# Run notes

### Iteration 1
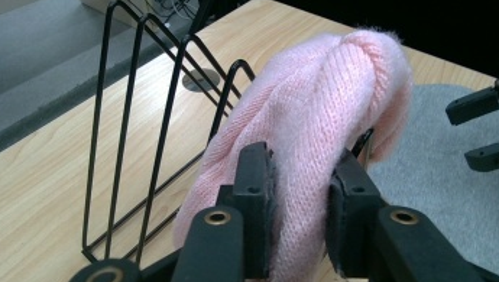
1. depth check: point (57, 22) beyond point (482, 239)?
Yes
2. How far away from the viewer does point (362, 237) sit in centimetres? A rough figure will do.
Approx. 8 centimetres
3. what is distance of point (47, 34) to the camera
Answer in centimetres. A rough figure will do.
Approx. 156 centimetres

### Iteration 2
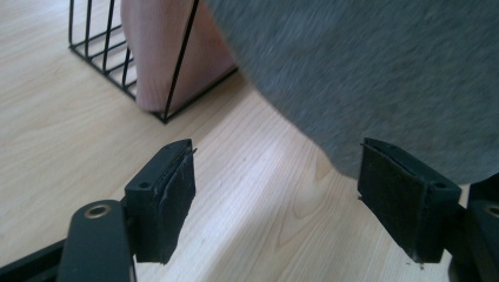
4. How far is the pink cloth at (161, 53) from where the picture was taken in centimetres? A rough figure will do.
Approx. 20 centimetres
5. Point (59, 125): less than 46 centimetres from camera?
Yes
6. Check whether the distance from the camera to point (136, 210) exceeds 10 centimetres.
No
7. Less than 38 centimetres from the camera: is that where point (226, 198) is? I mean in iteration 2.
Yes
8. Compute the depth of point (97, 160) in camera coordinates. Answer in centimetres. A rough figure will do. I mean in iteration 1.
Approx. 32 centimetres
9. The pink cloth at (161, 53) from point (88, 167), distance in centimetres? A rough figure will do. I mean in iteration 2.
Approx. 11 centimetres
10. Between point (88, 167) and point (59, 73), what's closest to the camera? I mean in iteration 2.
Point (88, 167)
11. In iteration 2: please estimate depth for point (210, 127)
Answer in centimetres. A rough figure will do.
Approx. 25 centimetres
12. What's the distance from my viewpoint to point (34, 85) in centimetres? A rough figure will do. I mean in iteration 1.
Approx. 130 centimetres
